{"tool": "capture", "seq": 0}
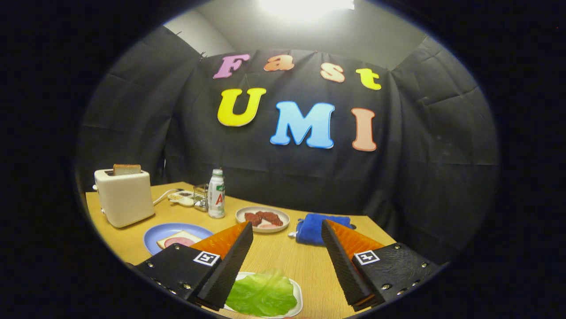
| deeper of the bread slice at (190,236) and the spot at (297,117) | The spot at (297,117) |
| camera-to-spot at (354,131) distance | 28.6 inches |
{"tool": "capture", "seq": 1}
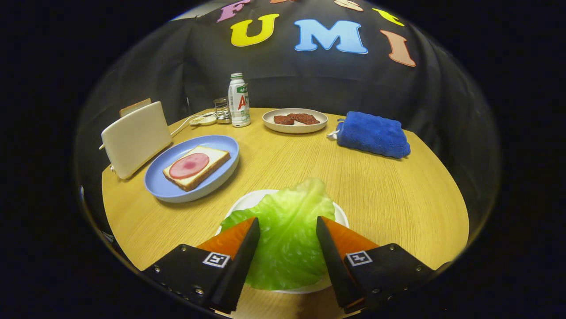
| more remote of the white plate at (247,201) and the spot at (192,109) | The spot at (192,109) |
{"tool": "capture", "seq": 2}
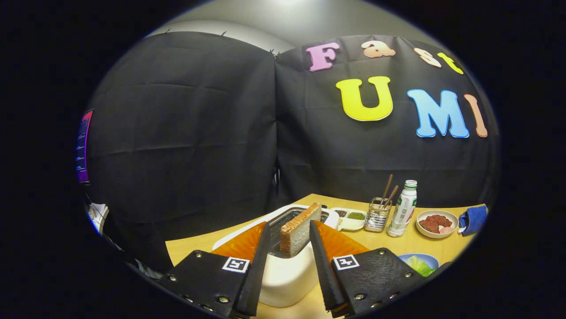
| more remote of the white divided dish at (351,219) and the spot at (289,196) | The spot at (289,196) |
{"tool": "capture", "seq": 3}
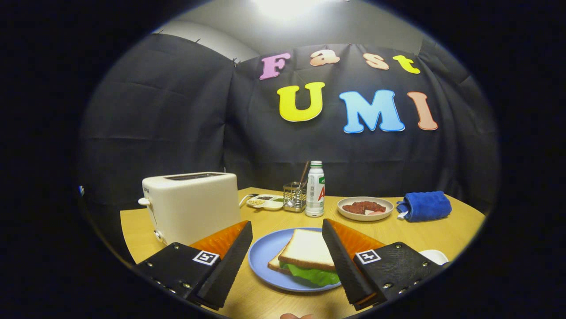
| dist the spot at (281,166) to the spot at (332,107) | 19.8 inches |
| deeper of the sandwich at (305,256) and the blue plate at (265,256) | The blue plate |
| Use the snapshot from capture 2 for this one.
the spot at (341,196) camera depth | 29.8 inches |
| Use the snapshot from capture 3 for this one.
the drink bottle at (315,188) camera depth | 17.4 inches |
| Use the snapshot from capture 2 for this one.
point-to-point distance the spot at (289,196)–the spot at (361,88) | 36.4 inches |
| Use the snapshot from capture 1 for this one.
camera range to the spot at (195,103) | 32.5 inches |
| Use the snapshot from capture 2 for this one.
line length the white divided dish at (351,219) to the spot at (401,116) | 23.6 inches |
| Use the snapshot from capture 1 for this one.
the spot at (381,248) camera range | 2.5 inches |
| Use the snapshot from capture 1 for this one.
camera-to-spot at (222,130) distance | 17.3 inches |
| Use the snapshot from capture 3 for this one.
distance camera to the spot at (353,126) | 27.5 inches |
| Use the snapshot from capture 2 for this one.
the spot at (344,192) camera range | 29.2 inches |
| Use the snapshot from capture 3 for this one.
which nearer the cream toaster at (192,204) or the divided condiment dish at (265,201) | The cream toaster |
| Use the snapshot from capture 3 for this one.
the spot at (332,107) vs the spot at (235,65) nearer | The spot at (332,107) |
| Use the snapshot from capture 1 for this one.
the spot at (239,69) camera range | 23.6 inches |
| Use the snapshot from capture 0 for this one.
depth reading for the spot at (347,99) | 29.0 inches |
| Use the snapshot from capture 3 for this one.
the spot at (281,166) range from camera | 34.2 inches |
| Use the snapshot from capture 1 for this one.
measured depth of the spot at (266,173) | 10.1 inches |
